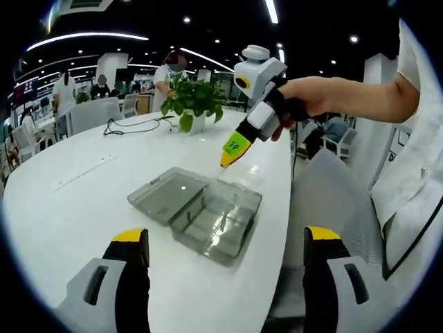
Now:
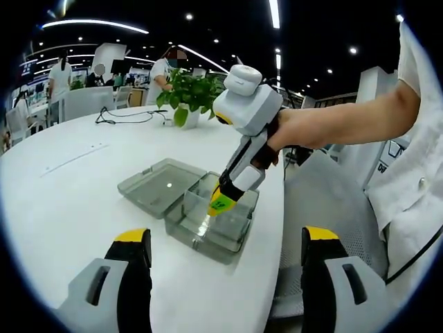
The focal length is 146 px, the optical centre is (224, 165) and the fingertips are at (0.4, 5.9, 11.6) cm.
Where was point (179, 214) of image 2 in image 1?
[185, 221]
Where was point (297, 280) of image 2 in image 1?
[299, 281]
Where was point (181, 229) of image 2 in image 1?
[186, 236]
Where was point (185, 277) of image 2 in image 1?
[189, 279]
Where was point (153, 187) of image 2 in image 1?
[160, 197]
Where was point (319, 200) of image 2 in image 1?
[325, 200]
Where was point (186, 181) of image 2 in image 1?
[191, 189]
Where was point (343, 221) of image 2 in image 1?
[346, 221]
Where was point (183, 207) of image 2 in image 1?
[188, 214]
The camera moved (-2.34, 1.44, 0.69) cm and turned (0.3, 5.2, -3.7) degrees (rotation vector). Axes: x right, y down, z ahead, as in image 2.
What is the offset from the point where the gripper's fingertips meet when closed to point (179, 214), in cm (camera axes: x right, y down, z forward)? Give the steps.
Same point in image 1: (185, 221)
Lens distortion: too large to triangulate
Estimated depth ~ 22.8 cm
Right of the camera ~ -7.6 cm
Down from the camera ~ 8.1 cm
Offset = (right, down, depth) - fingertips = (-7.6, 8.1, 22.8) - (0.4, 5.9, 11.6) = (-8.0, 2.2, 11.2) cm
Would the fingertips close on that exact spot? no
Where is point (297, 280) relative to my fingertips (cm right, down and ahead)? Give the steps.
Same point in image 1: (299, 281)
Lens distortion: too large to triangulate
Estimated depth ~ 15.0 cm
Right of the camera ~ 11.1 cm
Down from the camera ~ 17.5 cm
Offset = (right, down, depth) - fingertips = (11.1, 17.5, 15.0) - (0.4, 5.9, 11.6) = (10.7, 11.6, 3.4) cm
Would the fingertips close on that exact spot? no
